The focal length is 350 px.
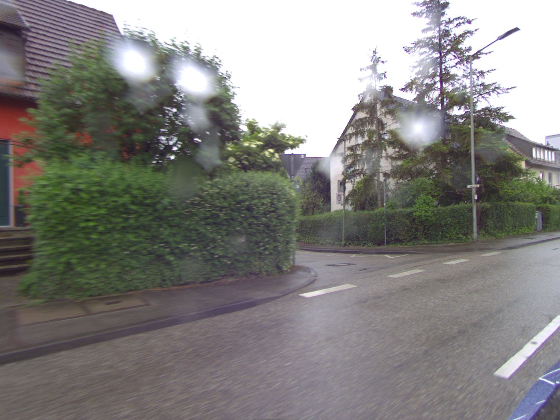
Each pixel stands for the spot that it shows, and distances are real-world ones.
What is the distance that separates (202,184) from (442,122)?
17.2 m

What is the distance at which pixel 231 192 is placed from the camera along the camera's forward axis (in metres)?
7.04

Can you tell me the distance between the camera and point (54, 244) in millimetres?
5102

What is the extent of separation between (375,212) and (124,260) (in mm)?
14077

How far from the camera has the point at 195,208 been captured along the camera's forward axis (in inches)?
256

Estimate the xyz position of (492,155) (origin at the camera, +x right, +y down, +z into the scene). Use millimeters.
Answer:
(10212, -2534, 16942)

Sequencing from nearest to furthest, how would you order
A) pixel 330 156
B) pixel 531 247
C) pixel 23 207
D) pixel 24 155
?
pixel 23 207 → pixel 24 155 → pixel 531 247 → pixel 330 156

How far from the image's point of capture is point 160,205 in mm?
5937

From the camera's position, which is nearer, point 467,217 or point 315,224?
point 467,217

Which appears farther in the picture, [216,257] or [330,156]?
[330,156]

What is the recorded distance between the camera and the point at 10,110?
29.0ft

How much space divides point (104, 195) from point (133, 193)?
43 cm

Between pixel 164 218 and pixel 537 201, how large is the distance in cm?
2746

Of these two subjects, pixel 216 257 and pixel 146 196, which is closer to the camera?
pixel 146 196

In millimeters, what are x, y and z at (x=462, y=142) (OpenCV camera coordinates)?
(8953, -3200, 17305)

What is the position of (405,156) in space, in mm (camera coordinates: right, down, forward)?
(7691, -3184, 21588)

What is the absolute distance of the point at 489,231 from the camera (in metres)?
17.6

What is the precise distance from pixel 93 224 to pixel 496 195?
19385 millimetres

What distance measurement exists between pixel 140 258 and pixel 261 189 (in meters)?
2.92

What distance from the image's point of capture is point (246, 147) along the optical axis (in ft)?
31.4

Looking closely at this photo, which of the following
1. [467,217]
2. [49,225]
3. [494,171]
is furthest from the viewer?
[494,171]

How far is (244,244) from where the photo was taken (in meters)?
7.44

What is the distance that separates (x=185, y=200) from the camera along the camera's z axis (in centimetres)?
638
